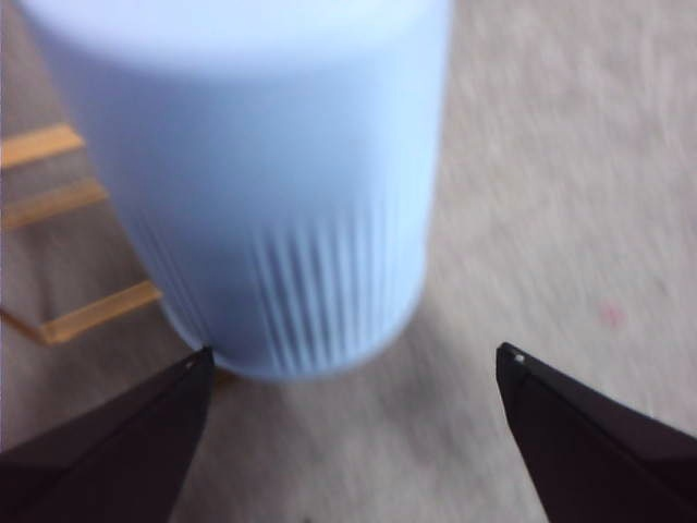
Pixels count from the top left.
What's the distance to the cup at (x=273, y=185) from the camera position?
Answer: 0.093 meters
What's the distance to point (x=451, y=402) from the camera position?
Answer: 0.201 meters
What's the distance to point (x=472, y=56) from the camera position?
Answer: 0.325 meters
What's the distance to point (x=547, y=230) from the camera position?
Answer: 0.259 meters
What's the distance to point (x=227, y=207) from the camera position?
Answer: 0.096 meters
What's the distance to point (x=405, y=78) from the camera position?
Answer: 0.104 meters
